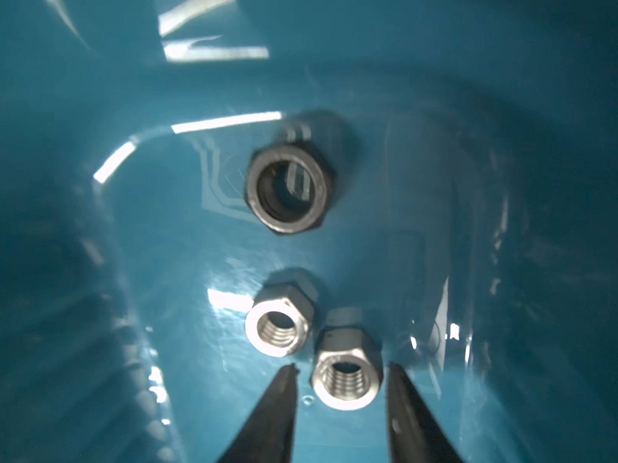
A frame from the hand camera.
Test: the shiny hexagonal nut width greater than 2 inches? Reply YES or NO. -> NO
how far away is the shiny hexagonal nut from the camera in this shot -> 3.5 inches
